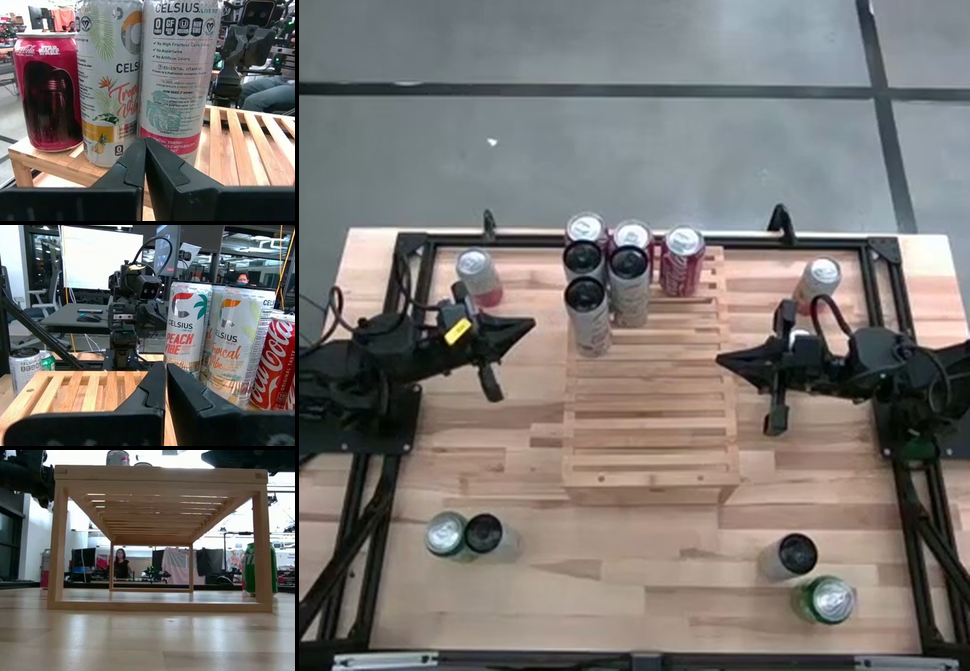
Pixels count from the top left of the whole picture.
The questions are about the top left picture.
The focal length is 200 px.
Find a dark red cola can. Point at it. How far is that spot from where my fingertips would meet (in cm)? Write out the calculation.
Where the fingertips would meet: at (145, 146), depth ≈ 11.0 cm
Dark red cola can: at (49, 92), depth ≈ 18.9 cm
Ahead = object depth − fingertip depth = 18.9 − 11.0 = 7.9 cm
Right of the fingertips ≈ -8.4 cm
Down from the fingertips ≈ -3.8 cm
Distance = √(ahead² + right² + down²) = √(7.9² + (-8.4)² + (-3.8)²) = 12.1 cm
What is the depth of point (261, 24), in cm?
35.5
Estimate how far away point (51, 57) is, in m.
0.178
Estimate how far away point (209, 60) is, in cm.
13.6
